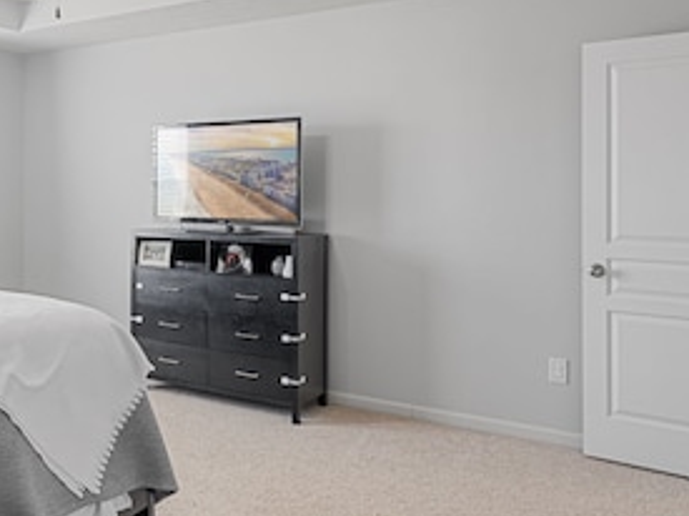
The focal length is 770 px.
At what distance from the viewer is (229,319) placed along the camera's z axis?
431 cm

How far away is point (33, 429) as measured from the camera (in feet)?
6.73

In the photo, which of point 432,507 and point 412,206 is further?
point 412,206

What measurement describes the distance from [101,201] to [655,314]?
11.1 ft

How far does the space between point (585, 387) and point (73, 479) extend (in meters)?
2.53

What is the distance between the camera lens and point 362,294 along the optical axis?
175 inches

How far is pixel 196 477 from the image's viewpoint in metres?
3.33

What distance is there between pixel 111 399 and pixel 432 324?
7.44 feet

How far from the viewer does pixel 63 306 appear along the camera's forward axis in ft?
7.84

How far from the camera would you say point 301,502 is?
315cm

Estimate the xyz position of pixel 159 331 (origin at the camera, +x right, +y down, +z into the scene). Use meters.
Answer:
(-1.12, 0.44, 4.51)

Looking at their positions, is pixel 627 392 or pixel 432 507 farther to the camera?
pixel 627 392

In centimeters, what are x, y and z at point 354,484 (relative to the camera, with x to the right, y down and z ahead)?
(2, 94, 338)

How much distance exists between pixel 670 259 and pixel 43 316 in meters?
2.70

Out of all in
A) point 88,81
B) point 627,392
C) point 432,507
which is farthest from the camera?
point 88,81

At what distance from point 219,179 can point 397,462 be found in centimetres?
187

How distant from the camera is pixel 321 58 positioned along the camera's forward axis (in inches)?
174

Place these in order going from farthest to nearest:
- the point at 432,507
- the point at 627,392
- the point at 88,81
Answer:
1. the point at 88,81
2. the point at 627,392
3. the point at 432,507

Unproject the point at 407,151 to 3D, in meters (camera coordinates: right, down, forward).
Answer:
(0.32, -0.59, 4.27)

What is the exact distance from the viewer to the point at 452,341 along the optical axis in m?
4.26

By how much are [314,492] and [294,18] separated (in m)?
2.65

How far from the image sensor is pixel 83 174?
204 inches

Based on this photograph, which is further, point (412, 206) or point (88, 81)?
point (88, 81)
